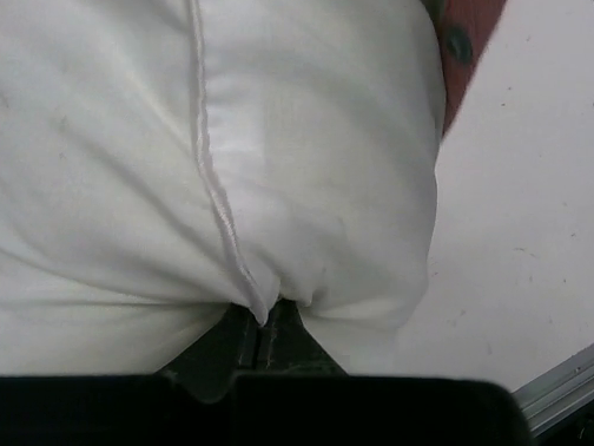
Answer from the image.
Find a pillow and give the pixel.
(200, 137)
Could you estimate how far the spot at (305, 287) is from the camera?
Looking through the camera, the spot at (305, 287) is about 13.4 centimeters away.
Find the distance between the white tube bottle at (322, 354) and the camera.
I don't see any white tube bottle in this image.
